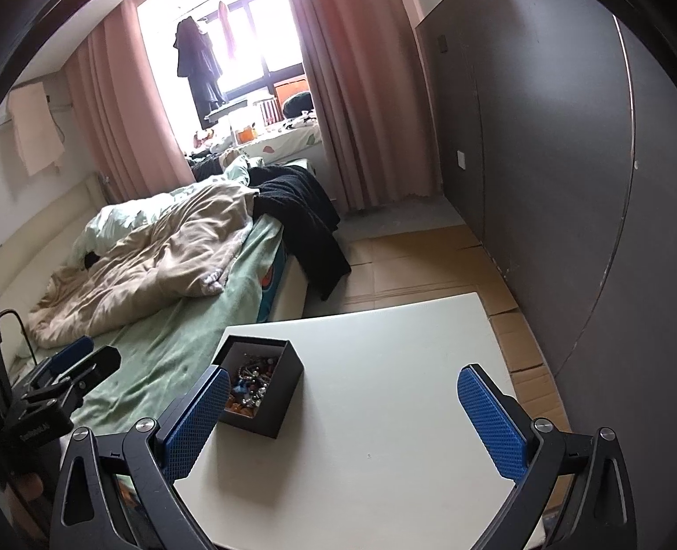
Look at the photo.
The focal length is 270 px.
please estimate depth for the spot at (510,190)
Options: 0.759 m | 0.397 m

0.759 m

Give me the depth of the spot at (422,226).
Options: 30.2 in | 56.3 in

56.3 in

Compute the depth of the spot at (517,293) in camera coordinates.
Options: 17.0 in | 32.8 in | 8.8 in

32.8 in

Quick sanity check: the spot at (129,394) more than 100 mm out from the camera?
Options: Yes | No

Yes

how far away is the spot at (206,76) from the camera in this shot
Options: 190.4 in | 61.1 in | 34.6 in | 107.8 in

61.1 in

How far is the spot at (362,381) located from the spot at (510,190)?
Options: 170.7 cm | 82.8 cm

82.8 cm

